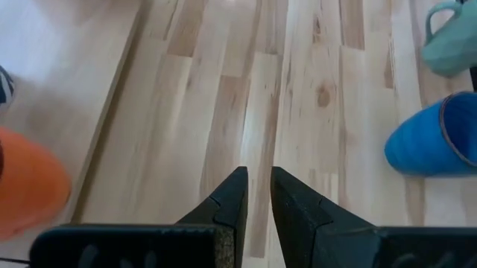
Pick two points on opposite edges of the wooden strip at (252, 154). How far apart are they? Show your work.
Physical size ≈ 4.2 cm
Edges: (241, 153), (272, 156)
Size in pixels = √((272 − 241)² + (156 − 153)²) = 31 px
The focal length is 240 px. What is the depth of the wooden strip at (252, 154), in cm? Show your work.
Depth = focal length × physical size ÷ size in pixels = 240 × 4.2 ÷ 31 = 32.5 cm
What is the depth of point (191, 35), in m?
0.360
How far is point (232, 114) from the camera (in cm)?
32.7
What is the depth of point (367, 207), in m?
0.307
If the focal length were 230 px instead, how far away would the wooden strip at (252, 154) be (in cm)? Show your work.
Depth = focal length × physical size ÷ size in pixels = 230 × 4.2 ÷ 31 = 31.2 cm
